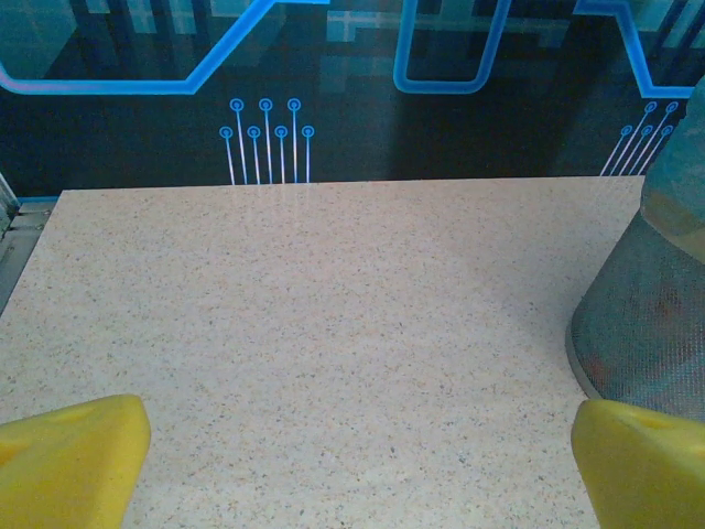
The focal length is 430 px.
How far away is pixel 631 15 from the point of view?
1.776 ft

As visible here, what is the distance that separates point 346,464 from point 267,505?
0.07 m

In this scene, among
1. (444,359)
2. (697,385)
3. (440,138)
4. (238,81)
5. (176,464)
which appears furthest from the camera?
(440,138)

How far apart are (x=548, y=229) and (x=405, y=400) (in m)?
0.35

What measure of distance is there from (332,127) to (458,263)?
25.4cm

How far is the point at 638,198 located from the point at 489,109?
1.003ft

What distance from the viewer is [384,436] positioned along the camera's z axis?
0.40 m

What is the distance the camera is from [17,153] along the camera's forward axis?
55.5 centimetres

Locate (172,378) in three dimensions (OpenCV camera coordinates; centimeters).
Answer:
(-17.9, 11.4, 42.3)

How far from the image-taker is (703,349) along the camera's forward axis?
31.4 cm

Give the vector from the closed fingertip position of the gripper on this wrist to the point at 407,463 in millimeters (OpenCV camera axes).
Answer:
(48, 146, 293)

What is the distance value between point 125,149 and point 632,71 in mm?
711

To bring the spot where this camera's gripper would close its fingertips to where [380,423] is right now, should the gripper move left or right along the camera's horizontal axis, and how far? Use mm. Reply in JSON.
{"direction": "right", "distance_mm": 26}

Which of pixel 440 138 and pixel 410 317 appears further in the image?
pixel 440 138

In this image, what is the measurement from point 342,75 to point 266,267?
26.1cm

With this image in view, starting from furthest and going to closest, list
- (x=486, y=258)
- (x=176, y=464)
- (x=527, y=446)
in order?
(x=486, y=258)
(x=527, y=446)
(x=176, y=464)

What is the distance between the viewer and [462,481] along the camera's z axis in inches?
14.93

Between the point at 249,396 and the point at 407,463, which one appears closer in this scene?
the point at 407,463

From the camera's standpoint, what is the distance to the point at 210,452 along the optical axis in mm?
379

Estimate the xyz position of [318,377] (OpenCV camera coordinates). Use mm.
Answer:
(-34, 115, 437)

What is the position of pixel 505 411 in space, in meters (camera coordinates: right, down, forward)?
(0.153, 0.148, 0.427)

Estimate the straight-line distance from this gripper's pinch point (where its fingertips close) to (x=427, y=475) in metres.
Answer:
0.33

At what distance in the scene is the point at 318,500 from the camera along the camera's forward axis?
0.36 meters

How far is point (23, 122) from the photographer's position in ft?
1.73

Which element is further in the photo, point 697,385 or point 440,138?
point 440,138

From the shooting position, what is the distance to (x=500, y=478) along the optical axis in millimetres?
383

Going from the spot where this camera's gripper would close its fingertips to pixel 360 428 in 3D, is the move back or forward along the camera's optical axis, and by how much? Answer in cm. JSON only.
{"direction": "forward", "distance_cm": 31.2}
